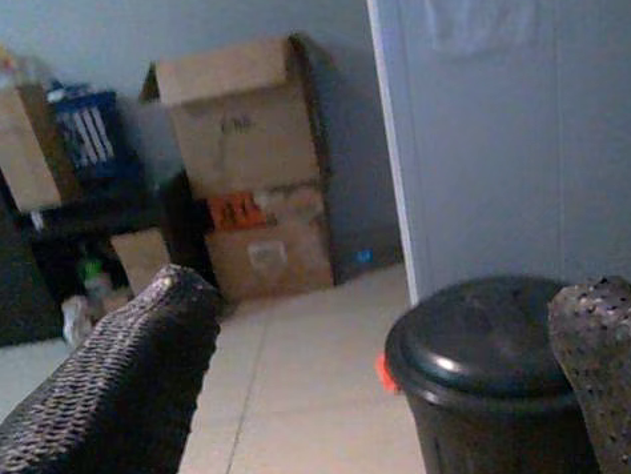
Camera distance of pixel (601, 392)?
Pixel (601, 392) sits about 3.2 inches away.
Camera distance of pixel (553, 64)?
Pixel (553, 64) sits about 37.0 inches away.
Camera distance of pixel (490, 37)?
Pixel (490, 37) sits about 36.8 inches away.
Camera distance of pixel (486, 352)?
Pixel (486, 352) sits about 28.7 inches away.
